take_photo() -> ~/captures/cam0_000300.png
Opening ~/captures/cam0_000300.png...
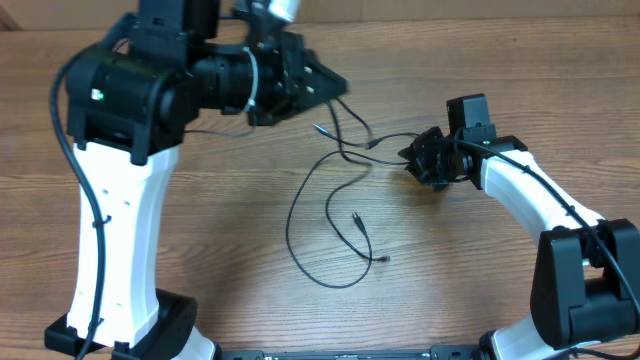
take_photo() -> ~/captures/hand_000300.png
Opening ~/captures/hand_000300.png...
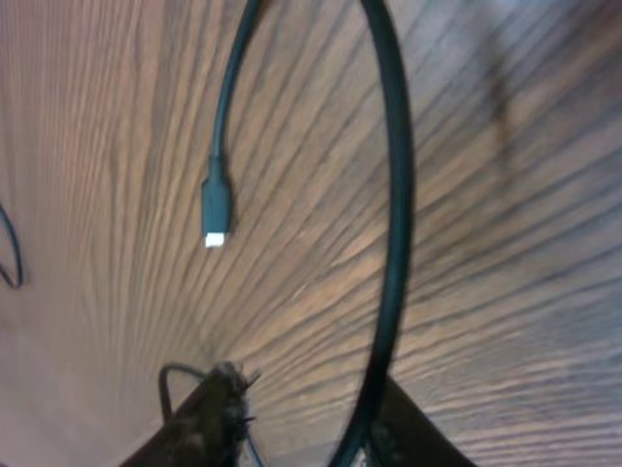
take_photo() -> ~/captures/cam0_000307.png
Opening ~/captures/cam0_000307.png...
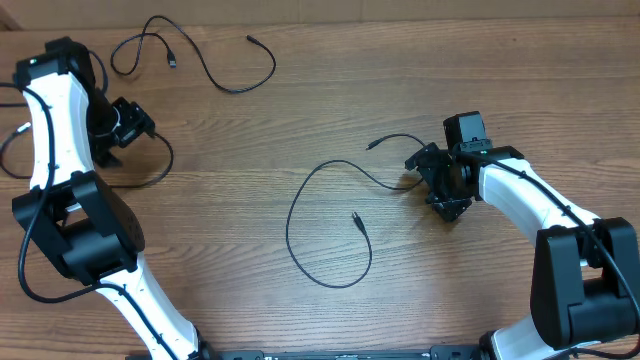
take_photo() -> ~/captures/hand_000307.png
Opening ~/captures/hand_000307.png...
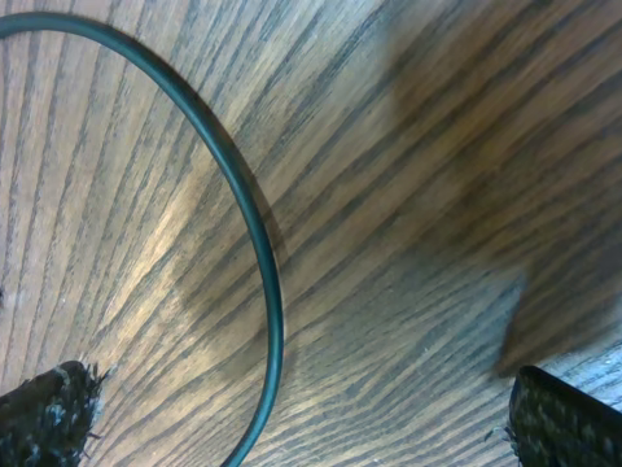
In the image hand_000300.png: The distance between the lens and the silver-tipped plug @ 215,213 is 6.9 in.
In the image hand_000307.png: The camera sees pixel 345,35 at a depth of 3.2 in.
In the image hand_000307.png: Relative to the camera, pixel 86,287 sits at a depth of 5.7 in.
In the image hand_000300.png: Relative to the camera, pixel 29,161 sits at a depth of 10.9 in.
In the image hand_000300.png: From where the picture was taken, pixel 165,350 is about 11.9 in away.
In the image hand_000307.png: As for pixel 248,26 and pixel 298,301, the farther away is pixel 298,301.
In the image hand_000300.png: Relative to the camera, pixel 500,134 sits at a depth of 4.3 in.
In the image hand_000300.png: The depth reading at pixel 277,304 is 7.8 in.
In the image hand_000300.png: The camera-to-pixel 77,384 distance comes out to 20.3 in.
